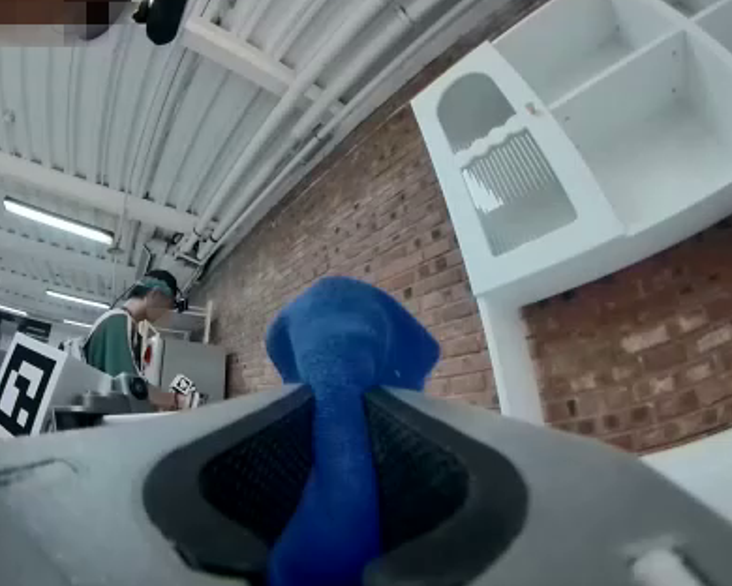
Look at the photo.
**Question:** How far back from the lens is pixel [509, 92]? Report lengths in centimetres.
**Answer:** 53.9

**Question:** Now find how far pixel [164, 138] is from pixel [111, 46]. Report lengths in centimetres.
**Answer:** 81.2

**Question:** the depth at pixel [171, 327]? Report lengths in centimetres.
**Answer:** 282.8

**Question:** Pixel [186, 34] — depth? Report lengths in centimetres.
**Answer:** 94.3

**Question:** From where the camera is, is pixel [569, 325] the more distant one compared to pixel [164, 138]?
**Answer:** no

